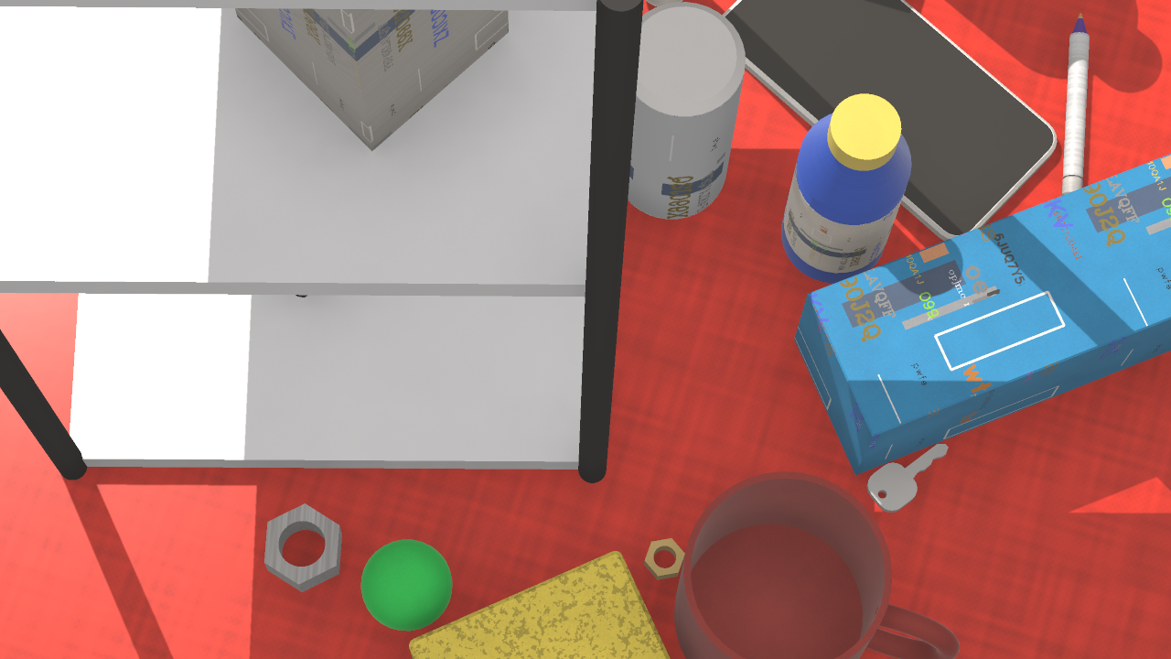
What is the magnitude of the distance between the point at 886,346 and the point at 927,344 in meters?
0.018

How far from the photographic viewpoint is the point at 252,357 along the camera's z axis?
1194 mm

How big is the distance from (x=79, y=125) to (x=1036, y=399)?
0.470m

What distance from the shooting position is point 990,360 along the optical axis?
114.1 cm

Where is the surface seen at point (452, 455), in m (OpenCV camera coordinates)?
(-0.060, 0.057, 1.181)

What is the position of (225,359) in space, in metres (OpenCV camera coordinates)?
(-0.164, 0.014, 1.193)

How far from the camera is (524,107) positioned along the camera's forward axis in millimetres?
965

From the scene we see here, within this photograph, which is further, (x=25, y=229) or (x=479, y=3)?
(x=25, y=229)

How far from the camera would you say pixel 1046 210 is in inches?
45.78

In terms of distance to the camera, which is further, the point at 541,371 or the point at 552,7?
the point at 541,371

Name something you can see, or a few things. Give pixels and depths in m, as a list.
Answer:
- mug (794,578): 1.176 m
- key (900,480): 1.190 m

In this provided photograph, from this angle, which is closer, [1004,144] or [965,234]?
[965,234]

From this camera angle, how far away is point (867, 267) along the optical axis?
3.989 feet

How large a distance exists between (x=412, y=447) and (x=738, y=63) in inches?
9.06

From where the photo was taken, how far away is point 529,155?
37.79 inches

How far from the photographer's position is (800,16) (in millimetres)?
1255

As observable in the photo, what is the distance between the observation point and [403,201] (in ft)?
3.129

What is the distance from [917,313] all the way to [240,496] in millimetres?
316
